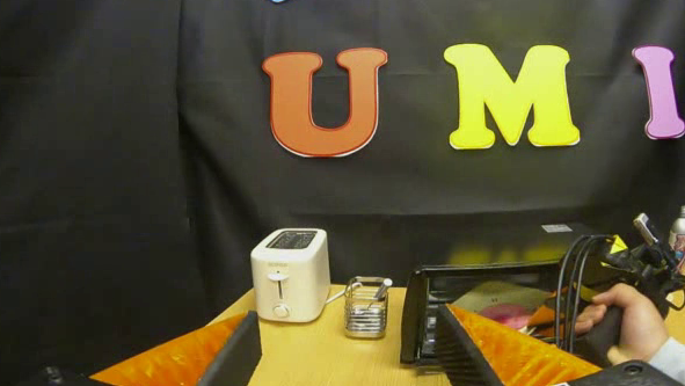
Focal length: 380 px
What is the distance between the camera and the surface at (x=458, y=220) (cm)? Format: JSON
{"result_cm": 79.7}
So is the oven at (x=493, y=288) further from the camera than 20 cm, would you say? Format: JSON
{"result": true}
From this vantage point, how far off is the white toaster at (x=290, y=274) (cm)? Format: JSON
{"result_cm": 59.9}
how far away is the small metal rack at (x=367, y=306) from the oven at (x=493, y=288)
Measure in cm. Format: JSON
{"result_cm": 23.1}
